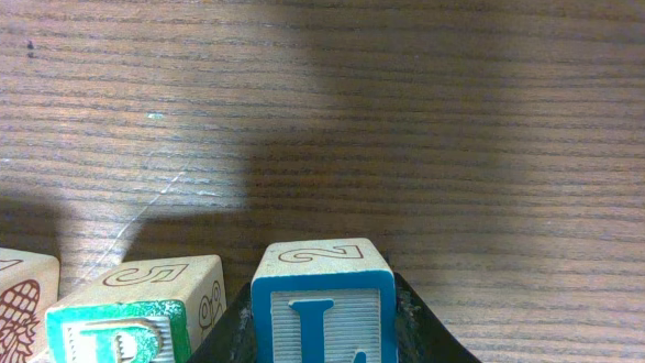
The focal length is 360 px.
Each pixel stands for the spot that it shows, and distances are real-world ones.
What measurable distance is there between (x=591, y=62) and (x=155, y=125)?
0.408 ft

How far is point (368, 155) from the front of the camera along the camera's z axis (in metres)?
0.102

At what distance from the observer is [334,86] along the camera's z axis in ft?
0.327

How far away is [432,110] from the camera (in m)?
0.101

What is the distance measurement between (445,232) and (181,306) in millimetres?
73

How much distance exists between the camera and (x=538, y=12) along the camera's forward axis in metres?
0.100

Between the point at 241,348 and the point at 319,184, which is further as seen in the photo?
the point at 319,184

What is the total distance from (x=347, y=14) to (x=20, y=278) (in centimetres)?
10.9

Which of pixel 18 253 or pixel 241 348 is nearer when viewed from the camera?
pixel 241 348

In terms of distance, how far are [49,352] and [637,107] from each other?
0.161 m

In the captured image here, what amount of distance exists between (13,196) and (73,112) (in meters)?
0.030

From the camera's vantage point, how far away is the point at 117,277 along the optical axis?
88mm

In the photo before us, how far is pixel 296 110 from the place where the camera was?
0.100 metres

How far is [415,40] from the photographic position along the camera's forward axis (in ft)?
0.325

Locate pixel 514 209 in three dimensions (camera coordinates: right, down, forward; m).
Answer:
(0.056, 0.008, 0.104)

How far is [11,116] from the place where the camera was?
9.7cm

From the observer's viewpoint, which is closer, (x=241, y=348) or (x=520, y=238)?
(x=241, y=348)

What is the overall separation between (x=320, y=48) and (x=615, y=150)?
90 millimetres

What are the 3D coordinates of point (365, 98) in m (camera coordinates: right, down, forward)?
(0.012, -0.023, 0.100)

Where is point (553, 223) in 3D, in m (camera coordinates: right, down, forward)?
(0.068, 0.012, 0.105)

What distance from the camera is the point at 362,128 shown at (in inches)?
3.97
